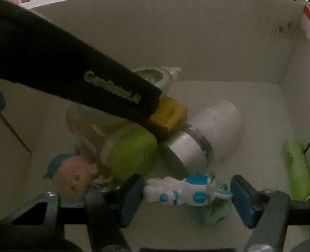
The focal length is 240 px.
Operator: Any idea how far the yellow block at x=170, y=116 is from the white jar at x=213, y=131? Reply in plain English.
Robot: The distance of the yellow block at x=170, y=116 from the white jar at x=213, y=131 is about 4 centimeters.
Operator: distance from camera to the yellow block at x=170, y=116? Reply in plain English.
Robot: The z-distance from the camera to the yellow block at x=170, y=116 is 20 centimeters.
Operator: Does the spot at x=194, y=63 appear deeper in the image than the white jar at x=213, y=131? Answer yes or no.
Robot: yes
Operator: how far is the pink doll at x=74, y=174 from the green highlighter at x=298, y=171 in real life
Reply in plain English.
Robot: The estimated distance from the pink doll at x=74, y=174 to the green highlighter at x=298, y=171 is 18 centimeters.
Operator: Nearer to camera: the spot at x=250, y=157, or the green highlighter at x=298, y=171? Reply in plain English.
Robot: Out of the spot at x=250, y=157 and the green highlighter at x=298, y=171, closest to the camera is the green highlighter at x=298, y=171.
Operator: Which one's nearer, the spot at x=291, y=130 or the spot at x=304, y=46? Reply in plain English.
Robot: Weighing the spot at x=291, y=130 against the spot at x=304, y=46 for camera distance, the nearer is the spot at x=304, y=46.
Operator: Estimate the camera's range to the spot at x=211, y=189. Reply in plain English.
Robot: The spot at x=211, y=189 has a depth from the camera of 13 centimeters.
